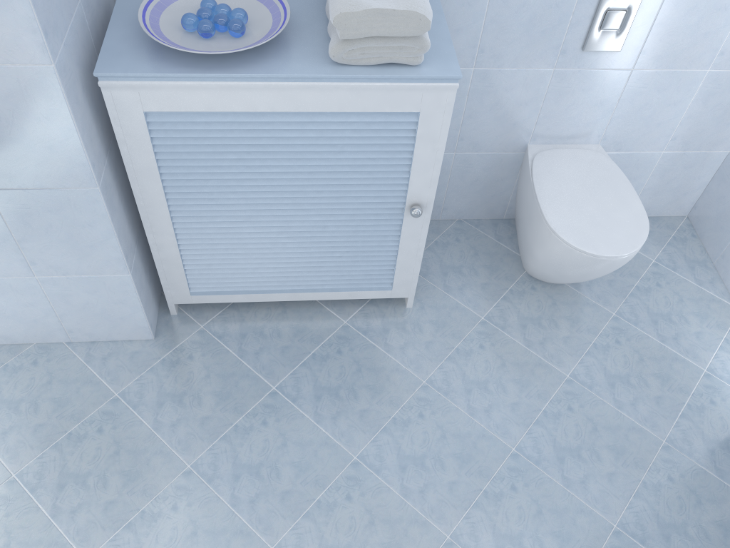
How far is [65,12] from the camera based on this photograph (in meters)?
1.32

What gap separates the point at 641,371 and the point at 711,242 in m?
0.68

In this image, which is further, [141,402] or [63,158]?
[141,402]

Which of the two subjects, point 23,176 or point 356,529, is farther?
point 356,529

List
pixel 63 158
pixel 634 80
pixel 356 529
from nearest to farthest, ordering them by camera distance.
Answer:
1. pixel 63 158
2. pixel 356 529
3. pixel 634 80

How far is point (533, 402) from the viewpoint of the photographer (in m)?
1.97

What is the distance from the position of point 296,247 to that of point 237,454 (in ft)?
2.04

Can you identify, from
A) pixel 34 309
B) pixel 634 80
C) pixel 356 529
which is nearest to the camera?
pixel 356 529

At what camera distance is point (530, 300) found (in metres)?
2.23

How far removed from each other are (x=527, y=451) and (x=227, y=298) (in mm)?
1043

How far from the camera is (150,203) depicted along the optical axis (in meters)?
1.69

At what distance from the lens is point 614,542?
1722 mm

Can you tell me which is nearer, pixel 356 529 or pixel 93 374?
pixel 356 529

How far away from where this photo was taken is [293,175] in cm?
166

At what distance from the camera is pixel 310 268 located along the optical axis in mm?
1970

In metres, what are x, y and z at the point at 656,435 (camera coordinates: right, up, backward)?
(0.89, -0.49, -1.93)

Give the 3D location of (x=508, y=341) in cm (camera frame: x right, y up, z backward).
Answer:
(48, -22, -211)

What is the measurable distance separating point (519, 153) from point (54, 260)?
1513 millimetres

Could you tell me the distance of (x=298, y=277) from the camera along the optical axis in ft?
6.56

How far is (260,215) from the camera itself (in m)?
1.77

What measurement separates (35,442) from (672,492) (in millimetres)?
1829

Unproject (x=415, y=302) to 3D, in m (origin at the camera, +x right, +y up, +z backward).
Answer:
(0.17, -0.10, -2.19)

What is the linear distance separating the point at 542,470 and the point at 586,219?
2.51ft
